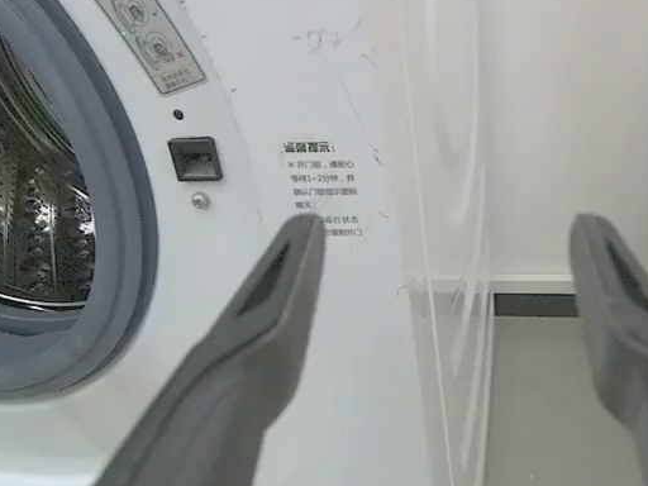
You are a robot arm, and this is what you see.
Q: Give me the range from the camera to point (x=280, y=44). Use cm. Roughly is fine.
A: Roughly 25 cm from the viewpoint.
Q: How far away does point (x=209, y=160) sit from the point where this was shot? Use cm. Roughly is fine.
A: 31 cm or so.
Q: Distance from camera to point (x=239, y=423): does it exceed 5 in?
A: No
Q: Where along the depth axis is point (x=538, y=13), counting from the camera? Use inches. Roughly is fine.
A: It's 27 in away.
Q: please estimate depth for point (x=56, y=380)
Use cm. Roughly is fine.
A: Roughly 43 cm.
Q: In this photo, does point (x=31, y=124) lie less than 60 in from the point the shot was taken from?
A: Yes
